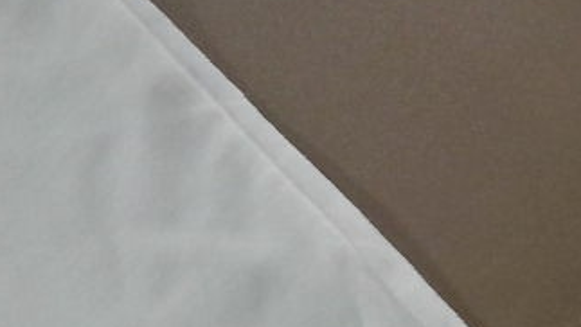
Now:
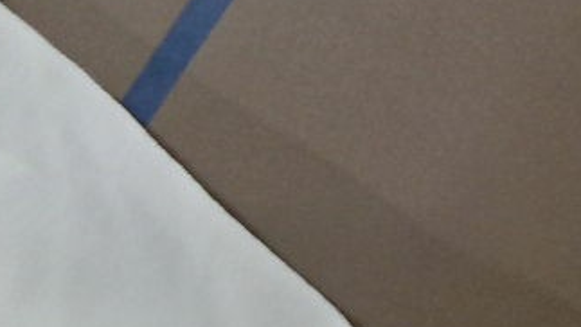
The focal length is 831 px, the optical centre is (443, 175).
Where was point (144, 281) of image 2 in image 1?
out of view
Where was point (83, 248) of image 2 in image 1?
out of view
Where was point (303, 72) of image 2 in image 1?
out of view
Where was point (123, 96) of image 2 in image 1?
out of view
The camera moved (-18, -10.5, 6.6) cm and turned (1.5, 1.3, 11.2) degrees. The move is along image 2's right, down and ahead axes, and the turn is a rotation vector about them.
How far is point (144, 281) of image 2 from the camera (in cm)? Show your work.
In image 1: out of view, so can't triangulate
Depth ≈ 19.6 cm
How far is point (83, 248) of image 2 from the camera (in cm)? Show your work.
In image 1: out of view, so can't triangulate
Depth ≈ 20.0 cm
